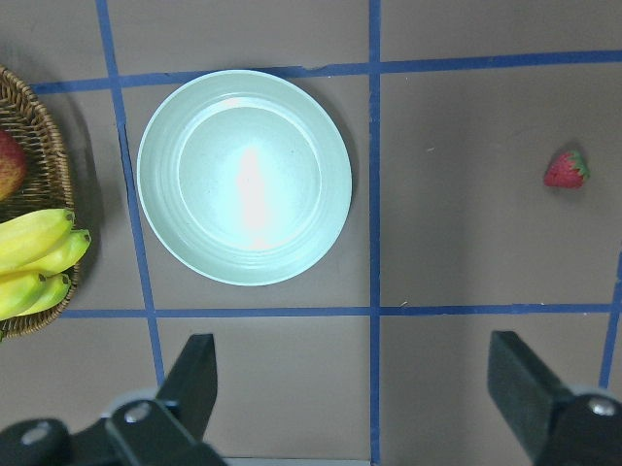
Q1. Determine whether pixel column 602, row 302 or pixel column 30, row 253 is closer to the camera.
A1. pixel column 30, row 253

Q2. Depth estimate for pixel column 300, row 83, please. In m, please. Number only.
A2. 0.408

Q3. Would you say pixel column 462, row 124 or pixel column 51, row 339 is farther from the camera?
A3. pixel column 51, row 339

